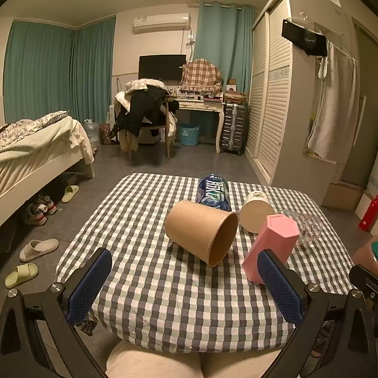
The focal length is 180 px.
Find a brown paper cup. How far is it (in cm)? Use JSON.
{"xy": [202, 230], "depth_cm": 22.9}
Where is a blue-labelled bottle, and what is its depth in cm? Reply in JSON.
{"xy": [214, 191], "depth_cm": 33.1}
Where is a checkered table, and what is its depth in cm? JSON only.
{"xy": [161, 290], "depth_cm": 22.0}
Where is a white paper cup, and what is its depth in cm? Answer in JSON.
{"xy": [256, 210], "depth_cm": 31.4}
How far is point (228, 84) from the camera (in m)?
2.17
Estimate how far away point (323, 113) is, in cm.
90.8
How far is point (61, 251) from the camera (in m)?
0.84
